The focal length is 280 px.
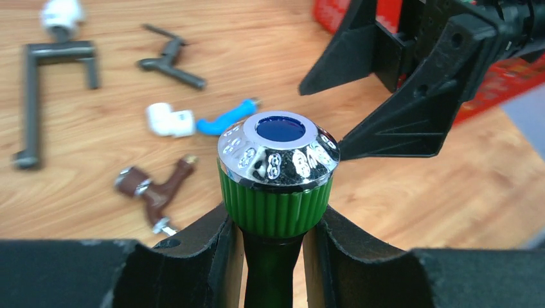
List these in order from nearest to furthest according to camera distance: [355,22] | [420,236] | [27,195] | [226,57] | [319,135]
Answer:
1. [319,135]
2. [355,22]
3. [27,195]
4. [420,236]
5. [226,57]

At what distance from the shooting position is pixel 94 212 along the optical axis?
1.124 feet

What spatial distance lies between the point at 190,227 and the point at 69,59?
460 mm

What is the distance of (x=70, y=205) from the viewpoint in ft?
1.11

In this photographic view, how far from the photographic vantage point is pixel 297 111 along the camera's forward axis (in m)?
0.49

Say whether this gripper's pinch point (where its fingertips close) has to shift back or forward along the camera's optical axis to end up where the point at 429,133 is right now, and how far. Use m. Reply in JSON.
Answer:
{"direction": "forward", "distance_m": 0.051}

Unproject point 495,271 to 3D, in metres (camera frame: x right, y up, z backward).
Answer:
(0.026, -0.014, -0.032)

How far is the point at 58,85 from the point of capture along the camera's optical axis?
0.40 meters

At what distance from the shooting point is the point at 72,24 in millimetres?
417

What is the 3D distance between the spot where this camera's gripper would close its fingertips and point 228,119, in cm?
29.5

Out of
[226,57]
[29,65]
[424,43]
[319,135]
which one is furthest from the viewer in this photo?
[226,57]

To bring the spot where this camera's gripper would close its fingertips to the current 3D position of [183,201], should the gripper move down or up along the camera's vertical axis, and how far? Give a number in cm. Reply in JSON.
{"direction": "down", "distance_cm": 4.3}

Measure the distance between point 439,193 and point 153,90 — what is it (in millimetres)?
523

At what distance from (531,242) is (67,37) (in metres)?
0.86

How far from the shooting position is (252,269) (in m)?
0.11

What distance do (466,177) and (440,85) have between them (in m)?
0.47

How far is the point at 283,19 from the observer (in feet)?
1.93

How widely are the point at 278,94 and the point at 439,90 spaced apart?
0.35 m

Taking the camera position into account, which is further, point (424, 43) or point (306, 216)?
point (424, 43)

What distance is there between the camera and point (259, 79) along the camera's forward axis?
1.649 feet

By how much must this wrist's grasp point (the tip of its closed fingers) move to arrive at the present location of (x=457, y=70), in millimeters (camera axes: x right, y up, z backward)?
(105, 67, -9)

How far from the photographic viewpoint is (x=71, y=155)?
0.36m

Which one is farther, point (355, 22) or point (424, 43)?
point (355, 22)

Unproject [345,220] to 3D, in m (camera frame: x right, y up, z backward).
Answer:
(0.024, -0.022, -0.096)

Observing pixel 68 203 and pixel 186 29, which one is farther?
pixel 186 29

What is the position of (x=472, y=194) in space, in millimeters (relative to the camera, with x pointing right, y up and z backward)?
(369, -71, -522)

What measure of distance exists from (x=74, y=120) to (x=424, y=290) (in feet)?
1.53
